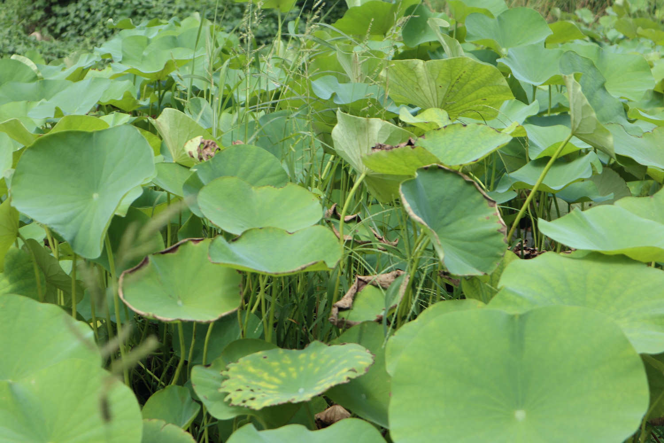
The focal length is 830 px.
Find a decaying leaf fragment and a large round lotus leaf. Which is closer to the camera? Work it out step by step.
Decaying leaf fragment: pixel (358, 287), depth ≈ 233.5 cm
Large round lotus leaf: pixel (292, 373), depth ≈ 201.6 cm
Depths: 201.6 < 233.5
Closer to the camera: large round lotus leaf
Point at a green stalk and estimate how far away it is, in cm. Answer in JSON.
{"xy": [116, 305], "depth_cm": 218.1}
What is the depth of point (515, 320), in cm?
185.8
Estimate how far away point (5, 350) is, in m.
2.012
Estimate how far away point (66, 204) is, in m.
2.198
